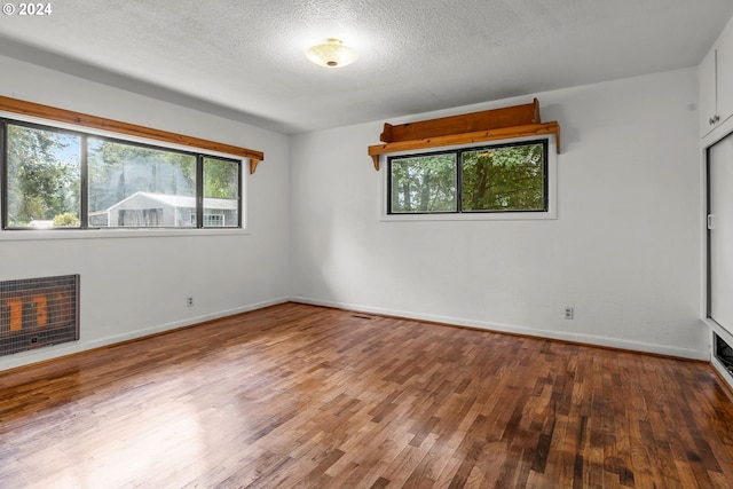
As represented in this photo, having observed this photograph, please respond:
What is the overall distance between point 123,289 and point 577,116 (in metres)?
5.01

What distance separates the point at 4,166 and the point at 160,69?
4.98 ft

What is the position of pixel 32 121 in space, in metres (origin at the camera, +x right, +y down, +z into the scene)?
(-2.90, -1.07, 3.27)

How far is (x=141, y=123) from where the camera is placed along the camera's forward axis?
402 cm

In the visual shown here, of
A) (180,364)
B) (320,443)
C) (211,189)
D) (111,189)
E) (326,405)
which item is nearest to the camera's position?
(320,443)

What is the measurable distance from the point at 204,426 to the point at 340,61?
271 cm

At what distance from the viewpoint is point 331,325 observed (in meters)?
4.57

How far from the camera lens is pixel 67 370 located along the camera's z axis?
312 centimetres

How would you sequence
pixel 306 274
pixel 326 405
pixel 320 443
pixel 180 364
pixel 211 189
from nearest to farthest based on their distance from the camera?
pixel 320 443
pixel 326 405
pixel 180 364
pixel 211 189
pixel 306 274

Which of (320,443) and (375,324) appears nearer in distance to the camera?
(320,443)

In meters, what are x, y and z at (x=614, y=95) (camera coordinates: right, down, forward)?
(2.42, -1.45, 3.67)

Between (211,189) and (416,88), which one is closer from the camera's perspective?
(416,88)

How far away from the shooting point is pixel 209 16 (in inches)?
99.4

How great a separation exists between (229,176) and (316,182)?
1.24 m

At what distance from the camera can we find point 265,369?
10.3 feet

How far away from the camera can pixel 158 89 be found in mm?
3883

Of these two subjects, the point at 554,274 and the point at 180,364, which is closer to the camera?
the point at 180,364

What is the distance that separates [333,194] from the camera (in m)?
5.54

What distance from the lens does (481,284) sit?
14.4 ft

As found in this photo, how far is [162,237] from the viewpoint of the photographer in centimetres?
427

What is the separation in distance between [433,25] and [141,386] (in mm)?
3386

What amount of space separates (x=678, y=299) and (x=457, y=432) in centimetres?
272

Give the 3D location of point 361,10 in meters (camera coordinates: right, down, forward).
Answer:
(-0.03, -1.52, 2.46)
